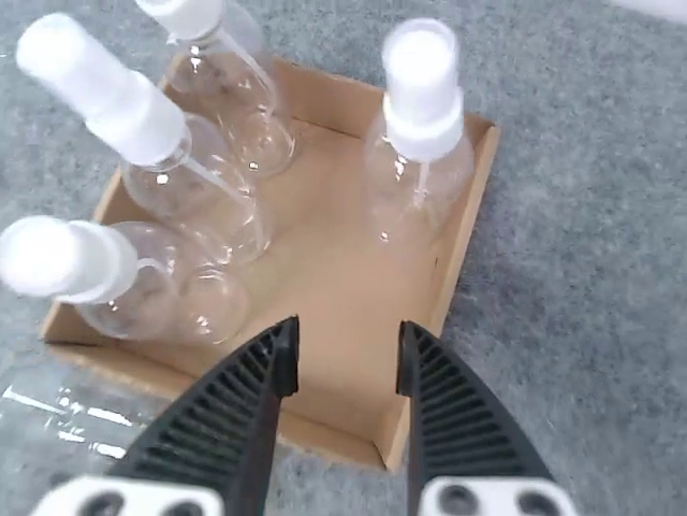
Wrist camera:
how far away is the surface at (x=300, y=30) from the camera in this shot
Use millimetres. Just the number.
350
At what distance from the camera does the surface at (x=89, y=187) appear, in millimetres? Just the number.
319
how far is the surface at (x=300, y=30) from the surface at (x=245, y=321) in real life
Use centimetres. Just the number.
21.3
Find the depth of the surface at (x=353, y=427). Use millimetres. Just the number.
267
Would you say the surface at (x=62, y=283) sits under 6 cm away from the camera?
no
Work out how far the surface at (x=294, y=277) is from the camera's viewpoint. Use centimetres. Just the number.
29.2
